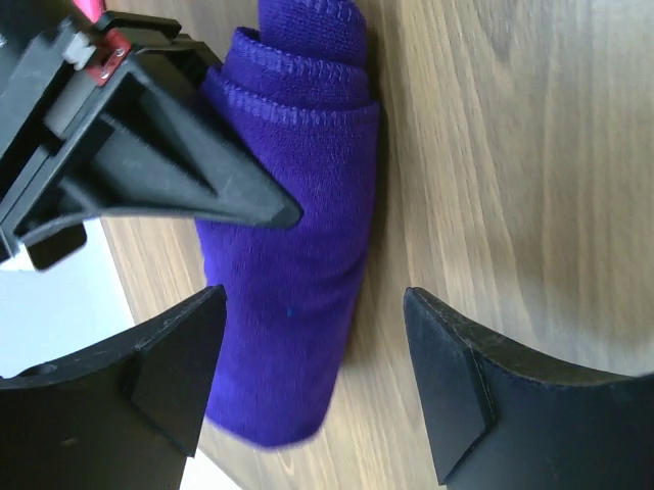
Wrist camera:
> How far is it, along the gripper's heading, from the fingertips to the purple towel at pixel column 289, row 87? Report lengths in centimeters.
around 4.7 cm
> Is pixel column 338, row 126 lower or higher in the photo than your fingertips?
higher
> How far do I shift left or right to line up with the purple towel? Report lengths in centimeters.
left 0.8 cm
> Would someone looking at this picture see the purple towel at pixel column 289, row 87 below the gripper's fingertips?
no
